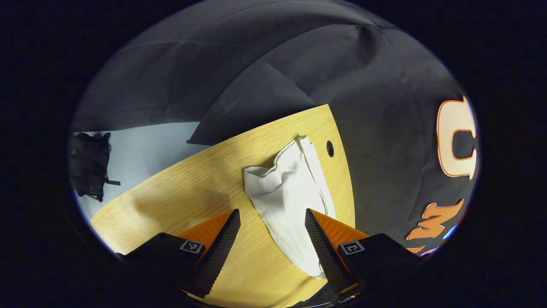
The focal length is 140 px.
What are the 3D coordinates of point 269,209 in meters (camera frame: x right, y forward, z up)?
(-0.006, 0.191, -0.090)

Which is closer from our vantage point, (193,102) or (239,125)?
(193,102)

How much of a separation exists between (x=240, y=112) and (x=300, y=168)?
401 millimetres

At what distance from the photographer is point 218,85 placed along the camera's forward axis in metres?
0.382

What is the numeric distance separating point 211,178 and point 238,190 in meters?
0.041

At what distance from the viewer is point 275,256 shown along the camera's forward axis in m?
0.203

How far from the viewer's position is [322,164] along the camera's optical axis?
0.366m

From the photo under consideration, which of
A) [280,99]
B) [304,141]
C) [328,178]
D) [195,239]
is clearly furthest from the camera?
[280,99]

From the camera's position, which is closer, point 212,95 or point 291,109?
point 212,95

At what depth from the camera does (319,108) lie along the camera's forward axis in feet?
1.400

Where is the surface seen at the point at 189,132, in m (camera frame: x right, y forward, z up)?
(-0.471, 0.649, 0.152)

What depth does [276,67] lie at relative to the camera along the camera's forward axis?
13.13 inches

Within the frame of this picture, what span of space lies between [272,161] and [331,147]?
0.289 m

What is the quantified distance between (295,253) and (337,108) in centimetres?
55.6

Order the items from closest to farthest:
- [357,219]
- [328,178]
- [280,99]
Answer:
[328,178]
[280,99]
[357,219]

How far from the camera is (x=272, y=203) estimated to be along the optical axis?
0.622 ft

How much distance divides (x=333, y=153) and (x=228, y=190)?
14.99 inches

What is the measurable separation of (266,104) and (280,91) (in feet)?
0.288

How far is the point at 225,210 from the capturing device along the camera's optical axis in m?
0.153

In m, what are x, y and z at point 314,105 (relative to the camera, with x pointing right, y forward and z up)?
(0.165, 0.501, 0.238)

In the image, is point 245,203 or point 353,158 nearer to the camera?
point 245,203

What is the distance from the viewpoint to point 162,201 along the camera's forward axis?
10.1cm

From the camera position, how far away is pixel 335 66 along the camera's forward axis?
0.981 feet
